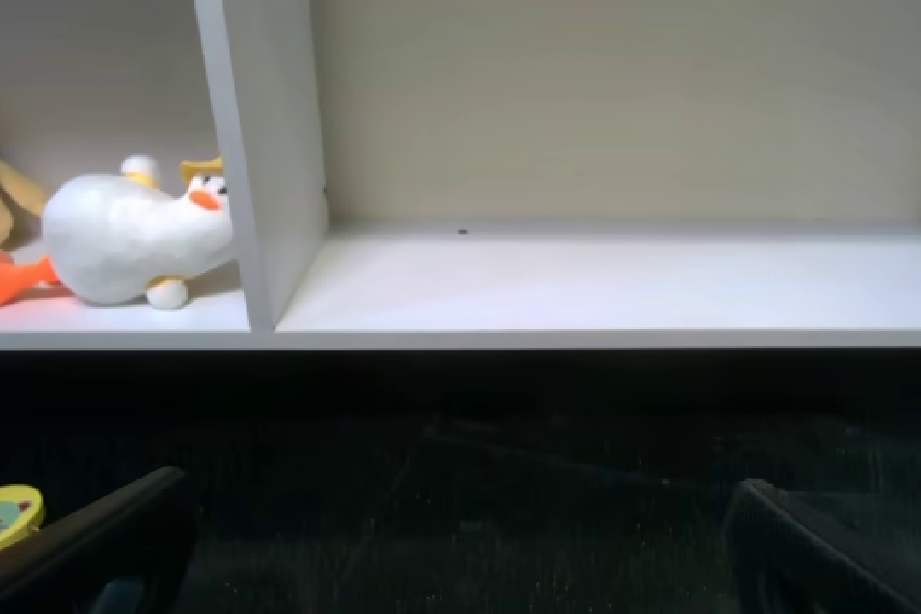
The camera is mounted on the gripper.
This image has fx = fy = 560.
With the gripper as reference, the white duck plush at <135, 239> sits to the left.
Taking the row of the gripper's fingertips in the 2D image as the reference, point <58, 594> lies below it.
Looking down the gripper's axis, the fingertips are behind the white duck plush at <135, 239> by 22 cm.
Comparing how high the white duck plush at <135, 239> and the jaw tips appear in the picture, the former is higher.
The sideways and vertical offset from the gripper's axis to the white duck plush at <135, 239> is 19 cm left and 4 cm down.
